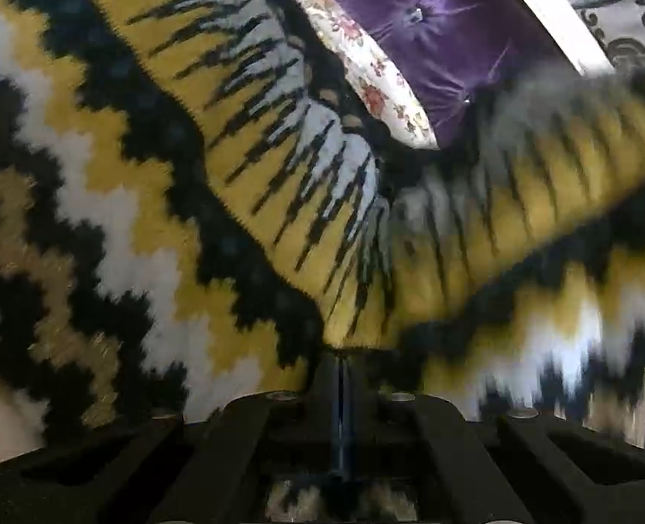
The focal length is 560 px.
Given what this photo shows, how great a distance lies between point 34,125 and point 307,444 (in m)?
0.081

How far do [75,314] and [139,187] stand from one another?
3.4 cm

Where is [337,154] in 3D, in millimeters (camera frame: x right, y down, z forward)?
(5, -38, 198)

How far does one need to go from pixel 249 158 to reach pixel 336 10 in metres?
0.256

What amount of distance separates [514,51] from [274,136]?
36.4 centimetres

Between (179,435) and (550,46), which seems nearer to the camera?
(179,435)

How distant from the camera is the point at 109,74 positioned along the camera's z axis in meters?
0.121

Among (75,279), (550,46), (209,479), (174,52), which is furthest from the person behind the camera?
(550,46)

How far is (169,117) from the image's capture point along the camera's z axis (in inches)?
5.24

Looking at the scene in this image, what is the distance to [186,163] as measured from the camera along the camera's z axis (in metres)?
0.134

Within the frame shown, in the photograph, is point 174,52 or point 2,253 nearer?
point 2,253

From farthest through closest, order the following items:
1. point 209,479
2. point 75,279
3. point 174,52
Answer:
point 174,52, point 75,279, point 209,479

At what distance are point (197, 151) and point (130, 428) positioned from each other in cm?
7.6

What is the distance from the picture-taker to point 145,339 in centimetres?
11.1

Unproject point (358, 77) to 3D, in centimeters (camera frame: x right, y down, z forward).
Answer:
(2.2, -11.8, 34.3)

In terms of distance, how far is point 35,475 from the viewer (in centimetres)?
7.0

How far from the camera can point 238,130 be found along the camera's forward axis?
15.5 centimetres

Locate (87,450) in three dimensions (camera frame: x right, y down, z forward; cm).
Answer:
(-3.7, 2.9, 7.8)

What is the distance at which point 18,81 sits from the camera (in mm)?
99

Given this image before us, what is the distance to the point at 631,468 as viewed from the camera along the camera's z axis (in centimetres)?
7.3

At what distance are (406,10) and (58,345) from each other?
429 millimetres

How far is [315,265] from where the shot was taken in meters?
0.163
